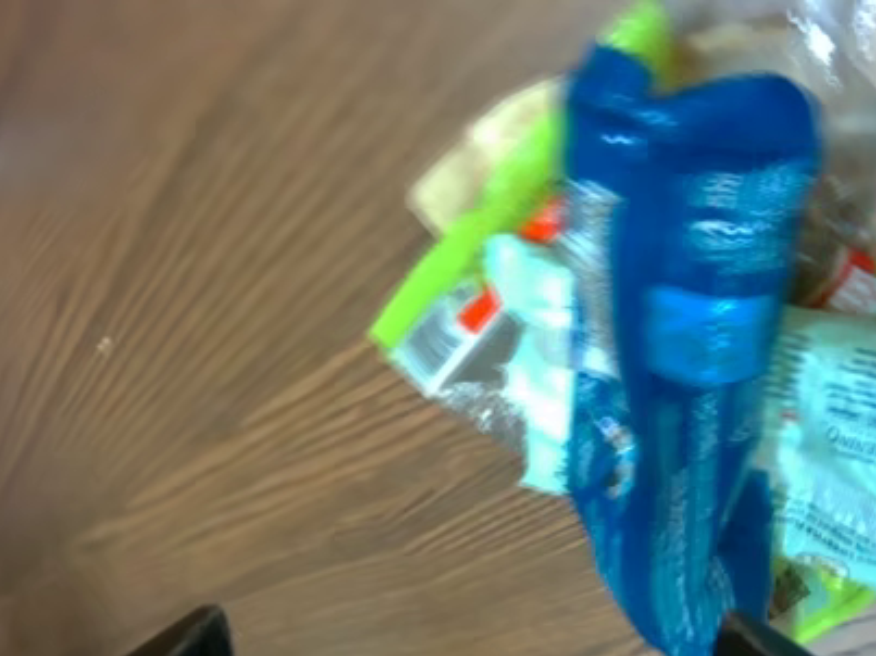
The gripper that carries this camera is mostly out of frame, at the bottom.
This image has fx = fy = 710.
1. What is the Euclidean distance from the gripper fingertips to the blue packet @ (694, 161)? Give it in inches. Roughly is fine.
3 in.
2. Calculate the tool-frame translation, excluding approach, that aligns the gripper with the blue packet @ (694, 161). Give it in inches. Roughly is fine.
Right: 1 in and up: 2 in.
